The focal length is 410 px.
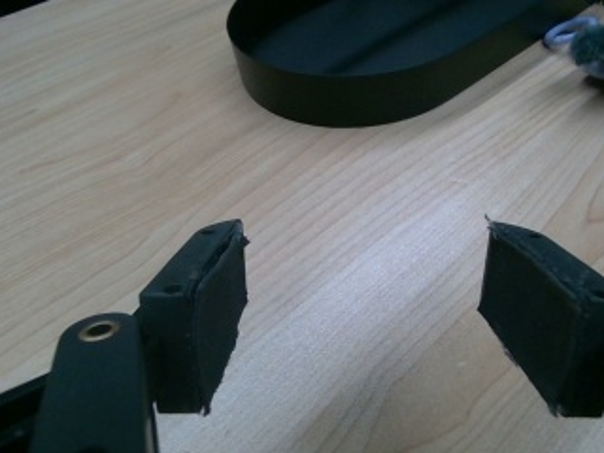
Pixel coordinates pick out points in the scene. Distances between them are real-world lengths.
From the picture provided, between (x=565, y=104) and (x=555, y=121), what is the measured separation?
0.016 meters

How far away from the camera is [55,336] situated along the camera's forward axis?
16.3cm

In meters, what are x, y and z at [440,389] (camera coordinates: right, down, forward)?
(0.045, 0.053, 0.129)

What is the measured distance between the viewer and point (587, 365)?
0.067 m

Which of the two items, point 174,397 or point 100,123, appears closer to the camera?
point 174,397

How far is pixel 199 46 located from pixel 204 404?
10.90 inches

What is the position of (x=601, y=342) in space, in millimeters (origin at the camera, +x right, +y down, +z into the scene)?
(50, 19, 65)

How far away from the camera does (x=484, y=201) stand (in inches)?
6.84

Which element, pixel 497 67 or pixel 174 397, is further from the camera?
pixel 497 67

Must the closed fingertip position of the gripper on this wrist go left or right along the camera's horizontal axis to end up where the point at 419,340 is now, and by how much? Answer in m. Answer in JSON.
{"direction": "right", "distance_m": 0.025}

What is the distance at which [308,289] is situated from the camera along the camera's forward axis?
16.0 centimetres

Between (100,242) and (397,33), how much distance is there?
0.216 metres

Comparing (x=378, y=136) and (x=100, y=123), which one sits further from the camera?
(x=100, y=123)

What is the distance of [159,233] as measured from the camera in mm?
189

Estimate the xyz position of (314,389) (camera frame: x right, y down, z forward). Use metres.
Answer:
(0.004, 0.054, 0.136)

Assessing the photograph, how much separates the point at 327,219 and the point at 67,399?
134 mm

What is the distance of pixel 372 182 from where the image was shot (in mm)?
190

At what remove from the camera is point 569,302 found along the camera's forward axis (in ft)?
0.220

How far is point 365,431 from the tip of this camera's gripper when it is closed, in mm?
58

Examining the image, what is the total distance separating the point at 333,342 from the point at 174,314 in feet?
0.281

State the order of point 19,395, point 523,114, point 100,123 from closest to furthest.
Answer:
point 19,395
point 523,114
point 100,123

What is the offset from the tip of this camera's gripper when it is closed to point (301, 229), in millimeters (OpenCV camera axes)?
(-17, -6, 66)

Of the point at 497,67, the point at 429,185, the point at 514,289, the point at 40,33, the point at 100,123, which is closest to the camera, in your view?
the point at 514,289

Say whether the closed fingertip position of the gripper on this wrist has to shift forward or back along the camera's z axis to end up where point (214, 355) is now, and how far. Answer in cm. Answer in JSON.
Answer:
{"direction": "back", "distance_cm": 3.2}

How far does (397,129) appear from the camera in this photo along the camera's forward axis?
211 millimetres

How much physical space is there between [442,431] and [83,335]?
10.5 cm

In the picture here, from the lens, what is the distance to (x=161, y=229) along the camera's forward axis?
191mm
